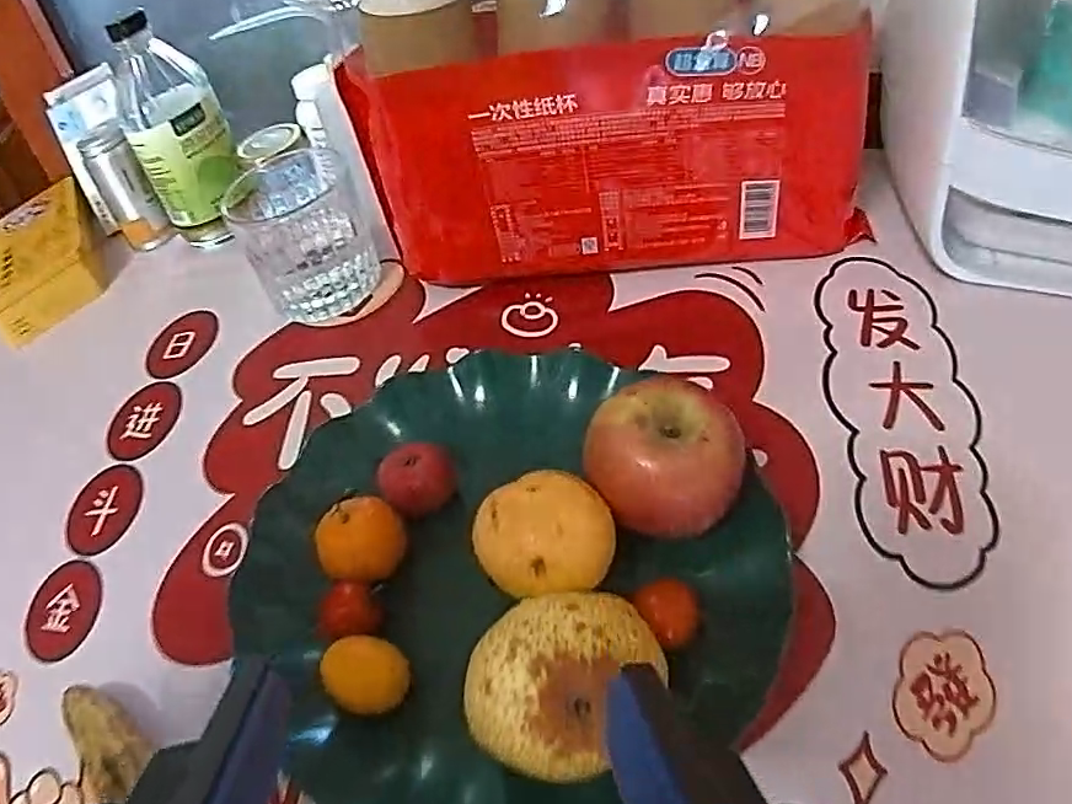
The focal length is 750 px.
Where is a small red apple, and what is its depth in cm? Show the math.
Position in the image: (663, 444)
Endpoints: (619, 392), (717, 522)
Span in the image = sqrt((717 - 619)**2 + (522 - 392)**2) = 163 px
Physical span ~ 6.5 cm
Depth = focal length * physical span / span in the image = 750 * 6.5 / 163 = 29.9 cm
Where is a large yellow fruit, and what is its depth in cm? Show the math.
Position in the image: (540, 532)
Endpoints: (473, 540), (613, 525)
Span in the image = sqrt((613 - 473)**2 + (540 - 525)**2) = 141 px
Physical span ~ 5.5 cm
Depth = focal length * physical span / span in the image = 750 * 5.5 / 141 = 29.3 cm
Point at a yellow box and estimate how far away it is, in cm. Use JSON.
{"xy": [42, 256], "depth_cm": 54.1}
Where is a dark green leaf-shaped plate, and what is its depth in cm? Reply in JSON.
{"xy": [403, 777], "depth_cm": 27.9}
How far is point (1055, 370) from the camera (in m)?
0.320
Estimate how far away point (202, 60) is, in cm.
52.9
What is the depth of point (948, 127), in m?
0.291
